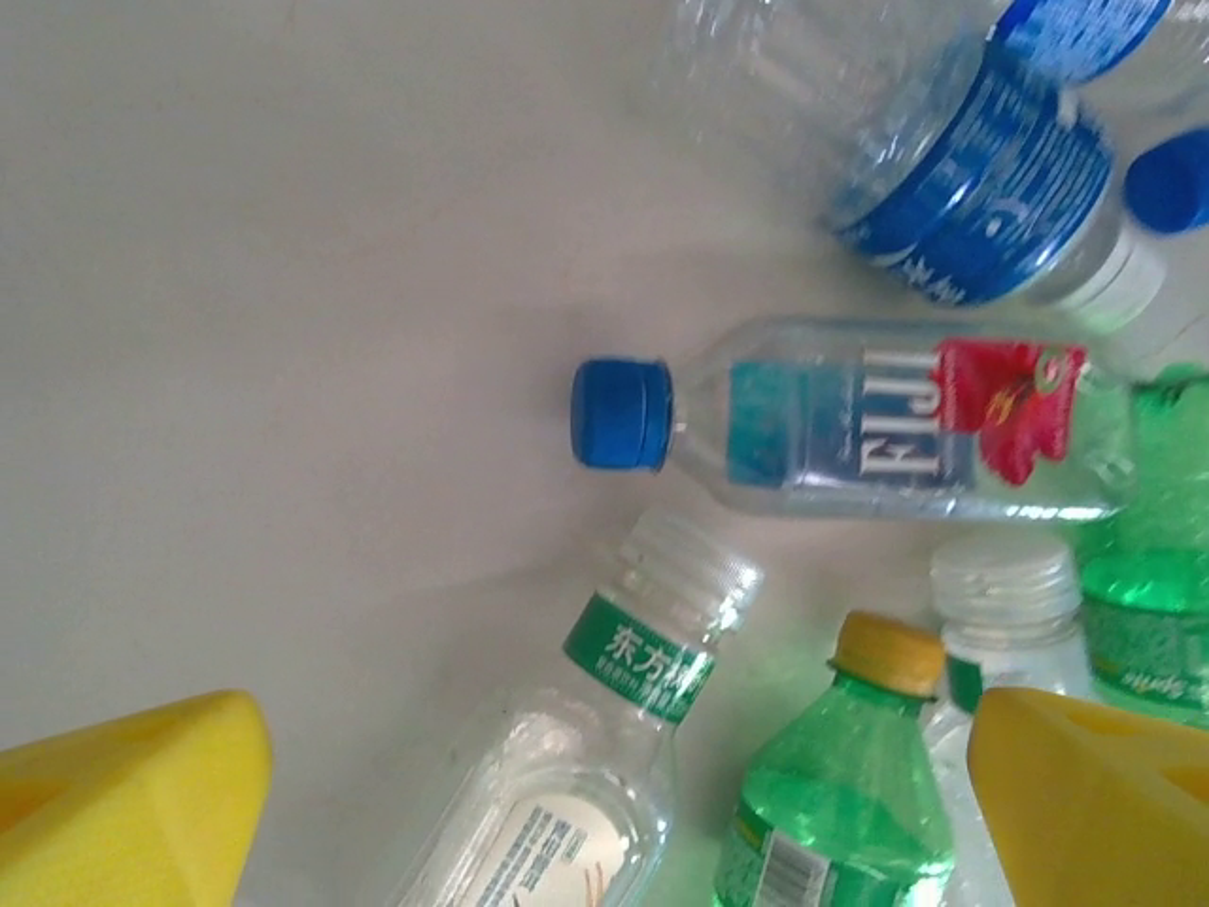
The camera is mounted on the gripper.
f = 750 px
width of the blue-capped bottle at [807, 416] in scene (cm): 5
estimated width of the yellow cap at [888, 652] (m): 0.02
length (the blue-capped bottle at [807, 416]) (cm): 16
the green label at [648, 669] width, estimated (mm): 18
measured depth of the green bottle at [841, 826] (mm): 198
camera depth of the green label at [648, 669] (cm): 19
